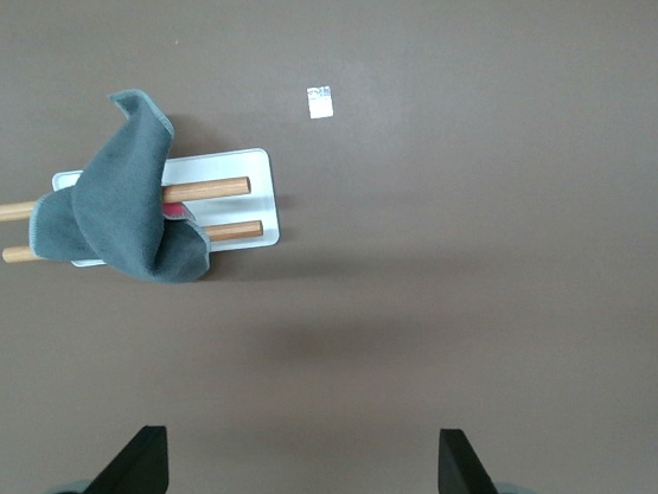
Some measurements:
The distance between the camera and the table at (486, 235) comes out to 51.5 centimetres.
Pixel (389, 398) and the table at (486, 235) sit about 22.5 centimetres from each other.
The vector from the small white tag at (320, 102) to pixel (644, 158) has a length of 35.8 centimetres.
A straight line from pixel (470, 384) to pixel (285, 267) would be 26.2 centimetres long.
The photo places pixel (389, 398) at a depth of 54.8 centimetres.
The small white tag at (320, 102) has a depth from the camera of 49.4 centimetres.
In the real scene, pixel (306, 334) and pixel (499, 424) are separated by 26.3 centimetres, point to point.
In camera coordinates, pixel (644, 158) has a depth of 49.8 centimetres.
